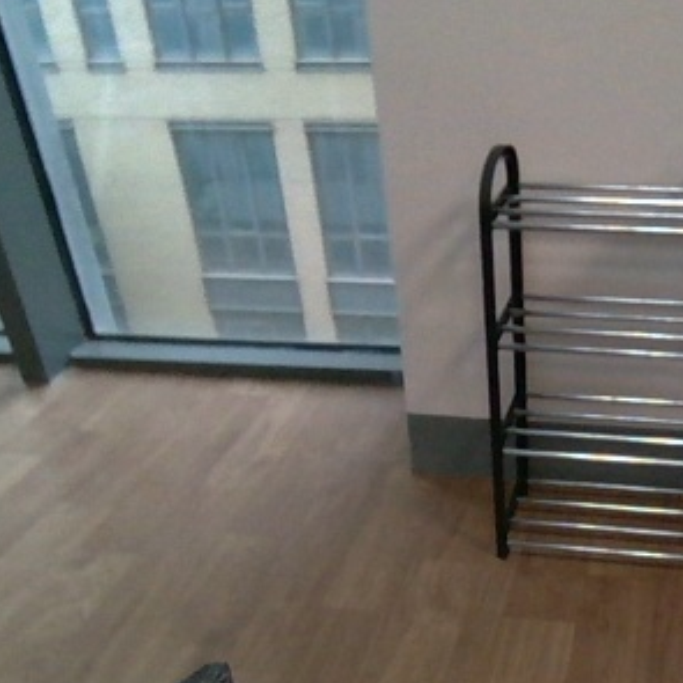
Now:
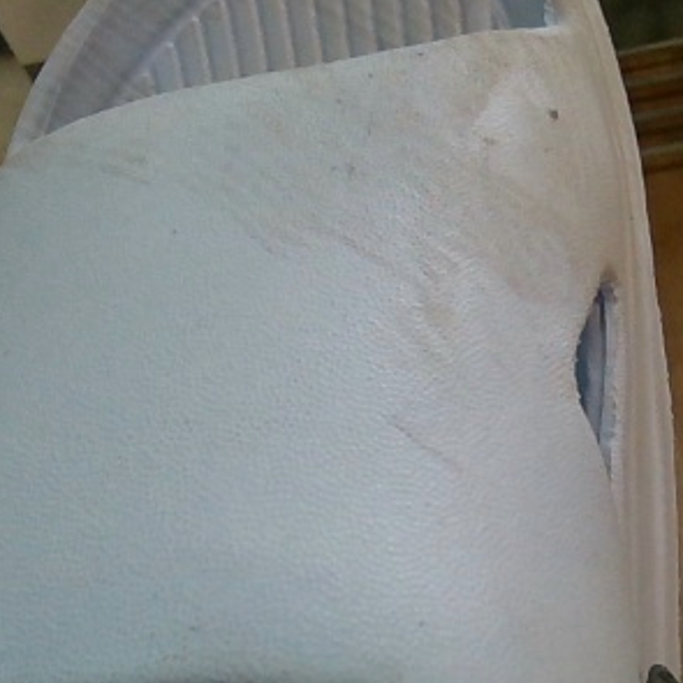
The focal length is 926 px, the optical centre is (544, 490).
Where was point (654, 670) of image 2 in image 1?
on the gripper
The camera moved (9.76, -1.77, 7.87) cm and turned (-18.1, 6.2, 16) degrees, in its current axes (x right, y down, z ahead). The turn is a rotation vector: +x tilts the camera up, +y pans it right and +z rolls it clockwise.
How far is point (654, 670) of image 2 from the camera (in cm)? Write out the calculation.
Same point in image 1: it moves with the camera, so can't triangulate
Depth by eye ≈ 8.8 cm
